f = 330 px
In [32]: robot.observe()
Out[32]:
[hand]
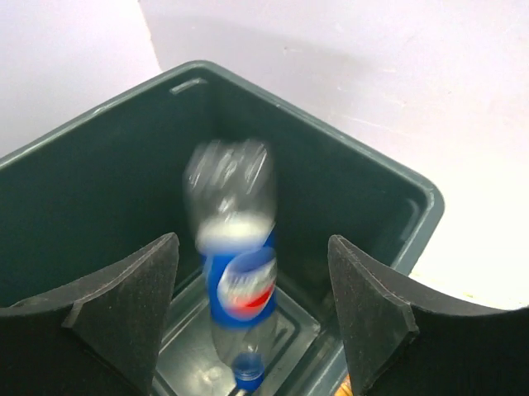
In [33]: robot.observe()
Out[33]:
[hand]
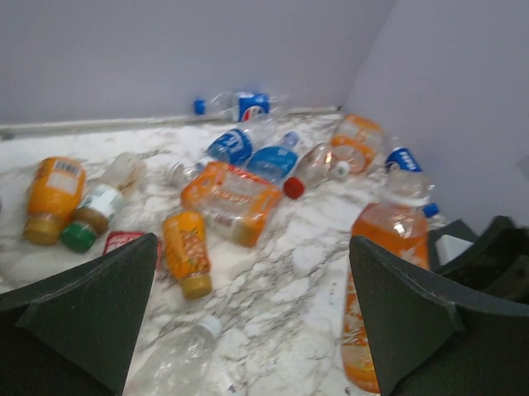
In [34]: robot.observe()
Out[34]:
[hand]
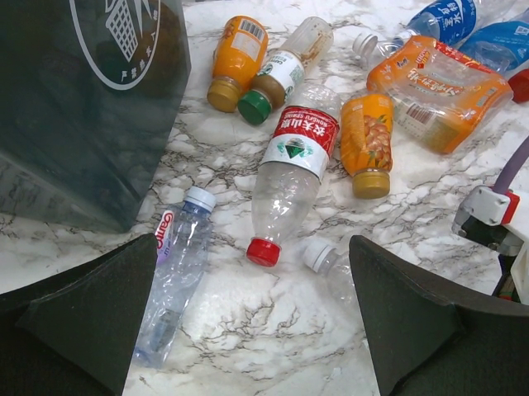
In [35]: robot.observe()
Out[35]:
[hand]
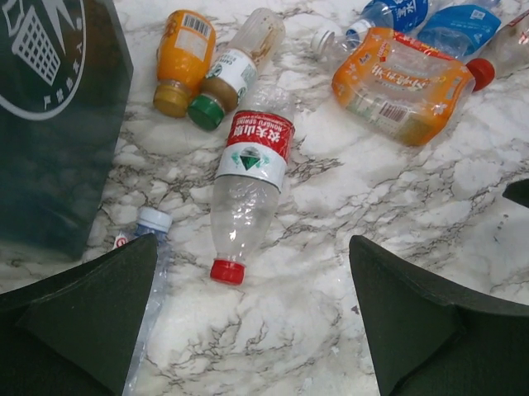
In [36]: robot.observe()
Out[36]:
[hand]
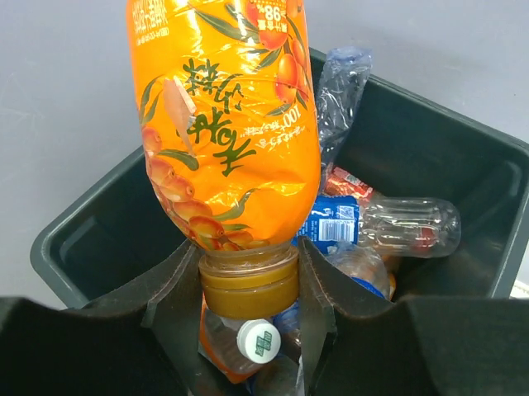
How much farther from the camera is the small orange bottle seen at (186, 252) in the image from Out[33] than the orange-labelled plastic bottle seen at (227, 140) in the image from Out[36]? 31.6 centimeters
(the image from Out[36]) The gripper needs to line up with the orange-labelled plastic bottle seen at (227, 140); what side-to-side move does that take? left by 0.6 centimeters
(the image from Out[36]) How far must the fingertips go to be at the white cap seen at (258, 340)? approximately 12.2 centimeters
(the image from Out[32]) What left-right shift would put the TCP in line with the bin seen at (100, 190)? left by 15.3 centimeters
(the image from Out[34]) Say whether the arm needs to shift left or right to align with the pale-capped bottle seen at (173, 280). left
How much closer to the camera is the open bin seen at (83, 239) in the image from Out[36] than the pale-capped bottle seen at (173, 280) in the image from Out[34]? 7.9 centimeters
